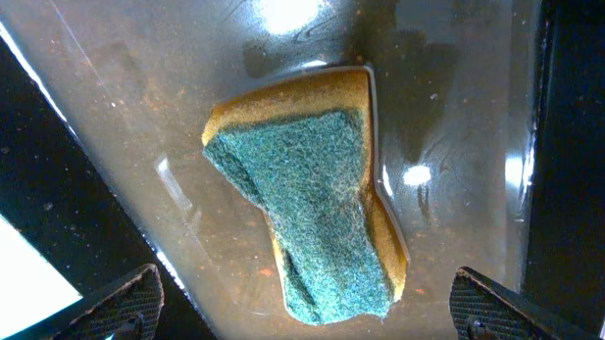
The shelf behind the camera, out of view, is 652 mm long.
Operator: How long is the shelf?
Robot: The shelf is 652 mm long.
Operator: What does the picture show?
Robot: It shows a green and tan sponge-like piece lying on a shiny, wet-looking surface, seen from above between two dark gripper tips.
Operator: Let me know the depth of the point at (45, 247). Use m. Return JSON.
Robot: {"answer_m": 0.120}
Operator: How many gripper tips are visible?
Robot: Two
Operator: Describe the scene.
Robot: A tan or brown piece with a fuzzy green layer on top, rather like a sponge, lies on a shiny, wet-looking grey-brown surface. Bright reflections show on the surface, and there are dark areas on both sides. Dark gripper tips poke in at the bottom left and bottom right, and a bright white patch is at the lower left.
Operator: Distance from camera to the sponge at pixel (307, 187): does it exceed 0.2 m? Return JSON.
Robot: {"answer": false}
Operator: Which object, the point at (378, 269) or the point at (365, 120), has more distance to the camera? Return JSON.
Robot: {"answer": "point at (378, 269)"}
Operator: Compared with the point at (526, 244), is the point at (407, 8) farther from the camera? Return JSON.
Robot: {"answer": false}
